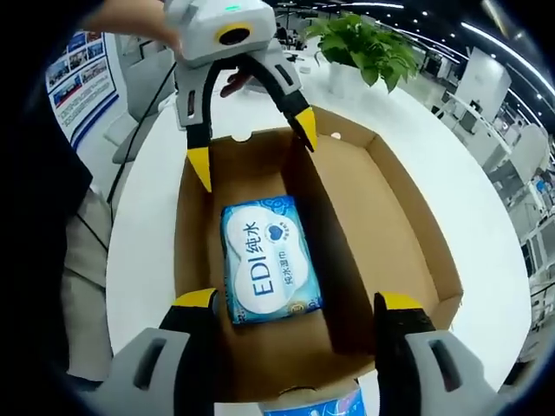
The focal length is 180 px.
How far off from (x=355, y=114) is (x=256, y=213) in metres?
0.443

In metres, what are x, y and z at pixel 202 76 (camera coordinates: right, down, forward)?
(-0.078, -0.118, 0.112)

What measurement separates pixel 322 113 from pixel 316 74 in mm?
653

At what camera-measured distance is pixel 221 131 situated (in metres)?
0.374

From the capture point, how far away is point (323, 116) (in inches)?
9.25

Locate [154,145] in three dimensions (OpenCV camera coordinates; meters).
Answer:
(-0.357, -0.174, 0.354)

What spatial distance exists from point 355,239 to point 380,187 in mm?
125

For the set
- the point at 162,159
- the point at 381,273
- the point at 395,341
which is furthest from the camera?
the point at 162,159

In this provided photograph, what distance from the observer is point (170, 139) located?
0.365 meters

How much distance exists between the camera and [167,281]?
201mm

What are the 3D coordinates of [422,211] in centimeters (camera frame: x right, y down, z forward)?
(18.6, -0.1, 21.3)

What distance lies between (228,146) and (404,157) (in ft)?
1.278

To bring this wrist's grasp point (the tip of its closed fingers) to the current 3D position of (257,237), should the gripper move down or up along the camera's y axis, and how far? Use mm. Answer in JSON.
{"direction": "up", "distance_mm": 30}

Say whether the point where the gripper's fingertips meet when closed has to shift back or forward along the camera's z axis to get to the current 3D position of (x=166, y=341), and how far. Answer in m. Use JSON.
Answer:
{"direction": "back", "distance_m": 0.081}

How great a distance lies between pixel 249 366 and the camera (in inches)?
5.94

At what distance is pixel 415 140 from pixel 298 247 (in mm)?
503

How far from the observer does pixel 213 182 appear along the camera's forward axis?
272 millimetres

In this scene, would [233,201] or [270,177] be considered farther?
[270,177]

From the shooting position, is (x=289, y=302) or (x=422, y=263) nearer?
(x=289, y=302)

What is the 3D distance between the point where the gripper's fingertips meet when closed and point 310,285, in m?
0.038

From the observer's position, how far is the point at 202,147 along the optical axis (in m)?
0.141

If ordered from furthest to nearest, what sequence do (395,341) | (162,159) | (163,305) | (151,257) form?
(162,159)
(151,257)
(163,305)
(395,341)

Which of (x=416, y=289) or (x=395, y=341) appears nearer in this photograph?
(x=395, y=341)

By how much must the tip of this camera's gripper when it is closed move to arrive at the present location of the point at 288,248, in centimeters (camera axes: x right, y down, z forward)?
(-1.5, -2.0, 4.8)

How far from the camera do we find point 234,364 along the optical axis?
0.150m

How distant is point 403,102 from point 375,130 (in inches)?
17.35

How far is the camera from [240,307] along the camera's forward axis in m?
0.150
